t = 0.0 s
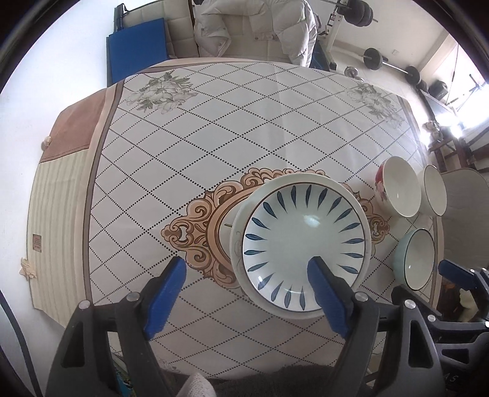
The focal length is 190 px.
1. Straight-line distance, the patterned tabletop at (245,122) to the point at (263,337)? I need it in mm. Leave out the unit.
371
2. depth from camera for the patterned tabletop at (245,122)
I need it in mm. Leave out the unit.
315
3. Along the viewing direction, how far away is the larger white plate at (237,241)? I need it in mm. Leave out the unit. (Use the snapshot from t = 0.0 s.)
236
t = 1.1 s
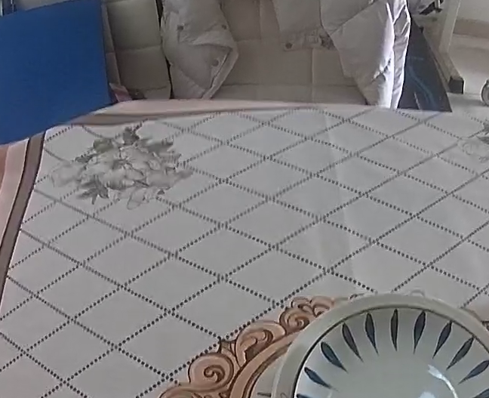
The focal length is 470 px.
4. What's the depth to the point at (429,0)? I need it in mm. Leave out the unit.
1992
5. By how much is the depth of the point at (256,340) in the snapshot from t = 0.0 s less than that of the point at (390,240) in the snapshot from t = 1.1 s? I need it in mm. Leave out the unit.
220
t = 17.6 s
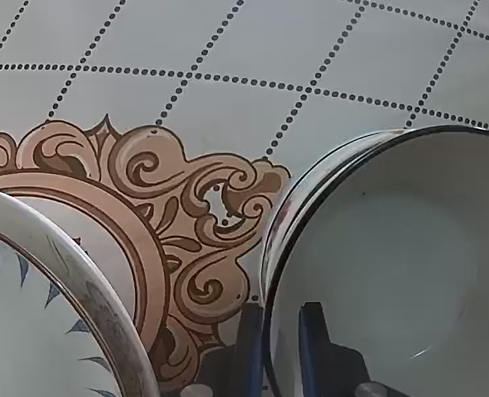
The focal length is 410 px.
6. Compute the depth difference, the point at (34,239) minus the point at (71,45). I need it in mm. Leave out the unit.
-39
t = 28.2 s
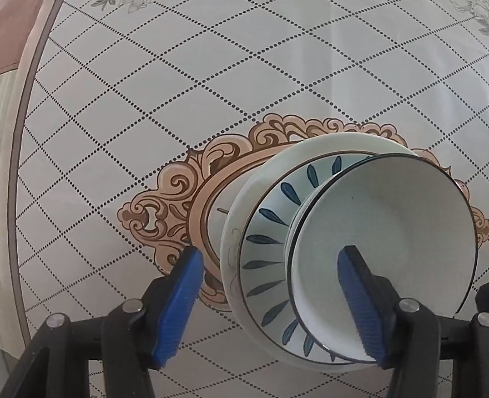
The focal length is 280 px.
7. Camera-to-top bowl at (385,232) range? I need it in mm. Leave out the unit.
140
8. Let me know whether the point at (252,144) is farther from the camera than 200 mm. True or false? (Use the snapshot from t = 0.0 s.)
true
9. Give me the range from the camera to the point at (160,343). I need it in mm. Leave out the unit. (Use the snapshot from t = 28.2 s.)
74
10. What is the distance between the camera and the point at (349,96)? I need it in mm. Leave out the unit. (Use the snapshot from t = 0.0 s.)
337
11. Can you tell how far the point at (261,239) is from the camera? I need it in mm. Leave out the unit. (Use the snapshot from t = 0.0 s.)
253
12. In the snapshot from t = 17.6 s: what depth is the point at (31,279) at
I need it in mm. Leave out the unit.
177
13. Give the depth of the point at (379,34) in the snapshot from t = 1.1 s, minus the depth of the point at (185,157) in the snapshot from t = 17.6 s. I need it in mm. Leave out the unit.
791
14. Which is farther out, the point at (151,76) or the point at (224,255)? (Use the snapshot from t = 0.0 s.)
point at (151,76)
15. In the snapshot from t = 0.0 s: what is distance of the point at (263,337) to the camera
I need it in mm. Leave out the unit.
246
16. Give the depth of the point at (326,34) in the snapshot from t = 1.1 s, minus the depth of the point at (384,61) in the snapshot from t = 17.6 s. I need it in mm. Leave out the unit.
843
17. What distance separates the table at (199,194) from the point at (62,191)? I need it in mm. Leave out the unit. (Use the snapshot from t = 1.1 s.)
182
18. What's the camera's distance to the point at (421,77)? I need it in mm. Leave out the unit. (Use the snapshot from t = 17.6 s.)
204
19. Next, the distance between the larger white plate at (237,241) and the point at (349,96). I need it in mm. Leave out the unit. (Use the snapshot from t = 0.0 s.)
415
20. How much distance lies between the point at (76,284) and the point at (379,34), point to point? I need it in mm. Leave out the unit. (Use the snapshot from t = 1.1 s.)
859
